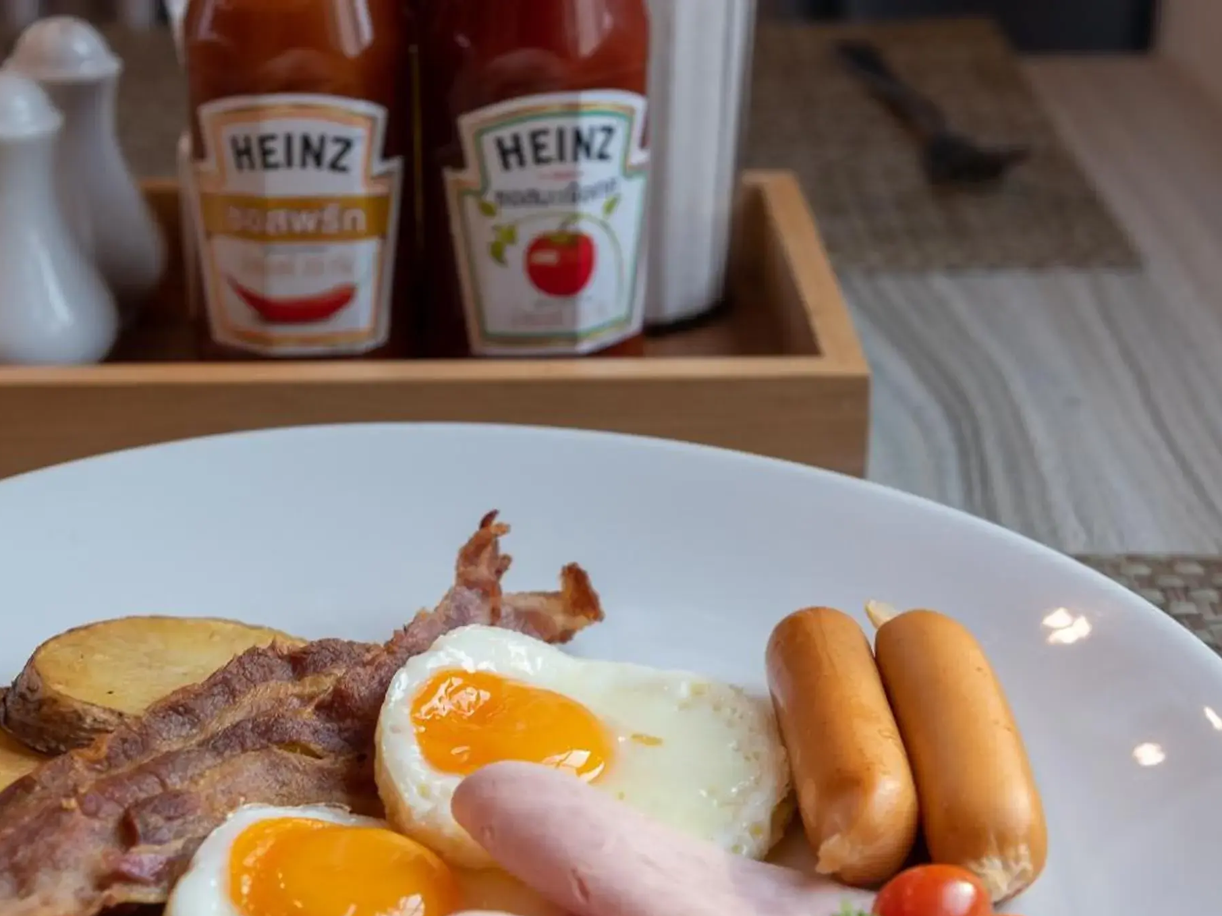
The z-distance from the camera to the wooden condiment caddy is 0.70 m.
The picture puts the brown placemat at (796, 122) at a depth of 0.95 m.
The estimated depth of the sliced ham roll at (644, 875) from the camera is 0.50 m.
The vector from the brown placemat at (796, 122) to the spot at (1154, 783) has a length of 0.46 m.
The distance from the camera to the spot at (1154, 783) is 0.54 m.
In this photo, of the potato slice at (116, 672) and the white ceramic pepper shaker at (94, 156), the one closer to the camera is the potato slice.
Measured in 3D, the distance from the spot at (376, 861) to the white ceramic pepper shaker at (94, 156) is 0.31 m.
Along the camera's viewing axis, the spot at (220, 396) is 0.70 m out.
